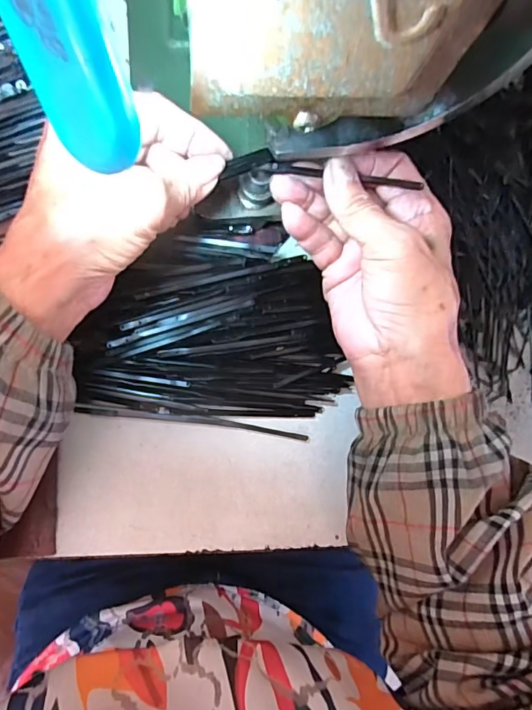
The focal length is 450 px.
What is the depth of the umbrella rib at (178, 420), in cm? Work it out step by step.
Edge pixels: (77, 406), (307, 435)
Physical size ≈ 15.8 cm
Apparent size = √((307 - 77)² + (435 - 406)²) = 232 px
Distance = focal length × physical size / apparent size = 450 × 15.8 / 232 = 30.6 cm
